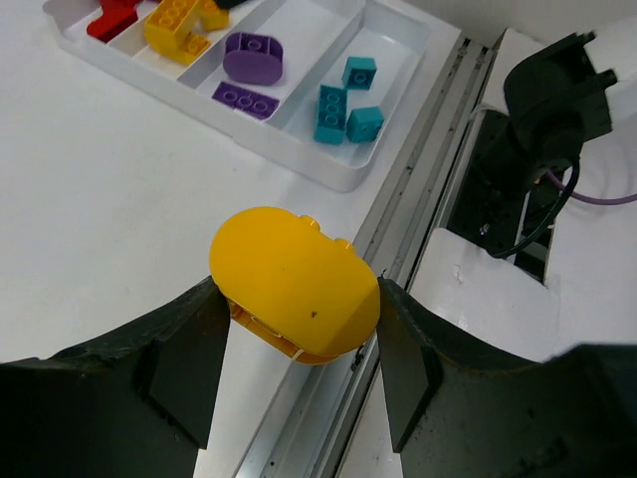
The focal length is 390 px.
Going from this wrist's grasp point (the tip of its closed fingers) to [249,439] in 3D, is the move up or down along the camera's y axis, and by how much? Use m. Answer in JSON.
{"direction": "down", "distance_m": 0.128}

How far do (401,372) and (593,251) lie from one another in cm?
43.7

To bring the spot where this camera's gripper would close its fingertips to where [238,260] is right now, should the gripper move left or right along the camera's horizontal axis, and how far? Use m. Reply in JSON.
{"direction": "left", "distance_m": 0.021}

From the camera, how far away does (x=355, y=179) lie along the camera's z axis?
0.383 meters

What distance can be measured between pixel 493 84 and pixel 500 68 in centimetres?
4.1

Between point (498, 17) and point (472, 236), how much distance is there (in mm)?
395

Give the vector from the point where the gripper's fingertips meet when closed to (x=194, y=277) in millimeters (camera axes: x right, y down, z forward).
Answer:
(-99, 13, 180)

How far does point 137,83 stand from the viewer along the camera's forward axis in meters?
0.398

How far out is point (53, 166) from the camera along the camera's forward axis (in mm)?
350

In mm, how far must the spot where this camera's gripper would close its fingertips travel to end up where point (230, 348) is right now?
186

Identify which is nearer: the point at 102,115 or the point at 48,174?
the point at 48,174

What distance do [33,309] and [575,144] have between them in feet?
1.477

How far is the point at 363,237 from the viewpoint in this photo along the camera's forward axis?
0.389 m

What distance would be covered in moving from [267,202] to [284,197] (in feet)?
0.058

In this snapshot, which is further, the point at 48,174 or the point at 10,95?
the point at 10,95

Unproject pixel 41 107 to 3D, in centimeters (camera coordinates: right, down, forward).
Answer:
(-26.9, -13.2, 37.5)

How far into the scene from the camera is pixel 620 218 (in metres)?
0.462

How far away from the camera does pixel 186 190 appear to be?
36.5cm

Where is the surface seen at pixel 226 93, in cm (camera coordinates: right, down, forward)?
(-9.3, -15.1, 39.3)

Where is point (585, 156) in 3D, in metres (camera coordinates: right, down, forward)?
(0.343, -0.110, 0.496)

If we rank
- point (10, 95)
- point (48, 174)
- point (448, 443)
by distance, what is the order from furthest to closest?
point (10, 95), point (48, 174), point (448, 443)

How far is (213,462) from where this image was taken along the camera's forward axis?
27.3 centimetres

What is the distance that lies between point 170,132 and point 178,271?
0.493 ft

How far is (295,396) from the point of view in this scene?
312 millimetres

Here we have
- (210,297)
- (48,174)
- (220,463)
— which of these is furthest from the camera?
(48,174)

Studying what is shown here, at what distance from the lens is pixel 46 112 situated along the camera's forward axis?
0.374 metres

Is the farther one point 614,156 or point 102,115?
point 614,156
